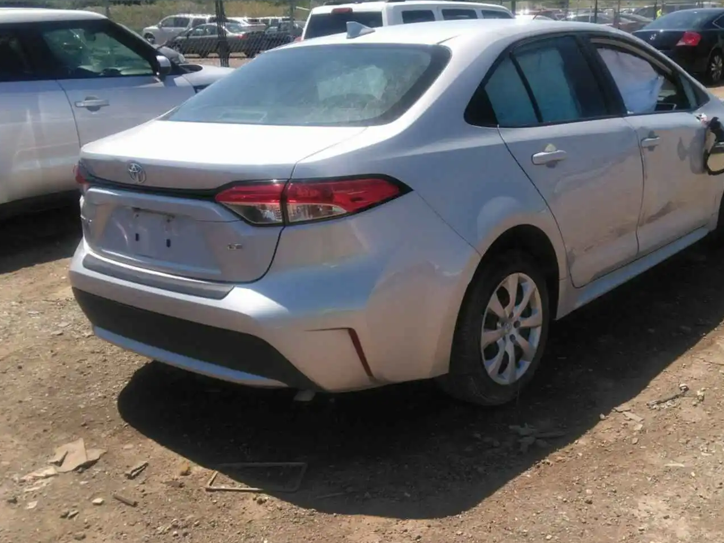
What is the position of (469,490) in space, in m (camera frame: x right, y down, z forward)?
(0.41, 0.83, 3.26)

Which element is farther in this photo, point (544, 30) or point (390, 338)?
point (544, 30)

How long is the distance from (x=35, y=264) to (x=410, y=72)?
3.72 m

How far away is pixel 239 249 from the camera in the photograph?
317 centimetres

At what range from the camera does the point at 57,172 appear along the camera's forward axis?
6.73m

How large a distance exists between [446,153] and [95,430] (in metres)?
1.96

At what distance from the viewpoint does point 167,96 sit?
7.44 metres

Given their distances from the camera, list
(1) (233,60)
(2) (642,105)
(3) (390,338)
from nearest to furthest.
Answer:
(3) (390,338)
(2) (642,105)
(1) (233,60)

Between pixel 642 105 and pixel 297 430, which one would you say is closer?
pixel 297 430

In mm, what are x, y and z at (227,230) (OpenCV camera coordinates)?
(-484, -147, 3182)

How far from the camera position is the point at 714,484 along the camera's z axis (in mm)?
3200

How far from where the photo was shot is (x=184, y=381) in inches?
169

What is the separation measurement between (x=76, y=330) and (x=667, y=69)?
3.76 m

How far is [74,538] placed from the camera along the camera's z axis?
3.16m

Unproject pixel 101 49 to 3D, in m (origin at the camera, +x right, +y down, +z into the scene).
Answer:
(-2.10, -1.80, 7.19)

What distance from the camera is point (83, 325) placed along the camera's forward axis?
200 inches

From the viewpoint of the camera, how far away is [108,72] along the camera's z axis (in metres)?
7.20

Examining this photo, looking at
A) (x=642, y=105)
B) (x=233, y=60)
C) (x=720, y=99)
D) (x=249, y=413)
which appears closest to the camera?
(x=249, y=413)

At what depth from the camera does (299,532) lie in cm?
308

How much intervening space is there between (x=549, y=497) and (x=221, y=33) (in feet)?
44.9

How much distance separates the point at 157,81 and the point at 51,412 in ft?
13.3

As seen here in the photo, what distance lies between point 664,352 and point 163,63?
498 cm

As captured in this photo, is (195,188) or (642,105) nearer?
(195,188)
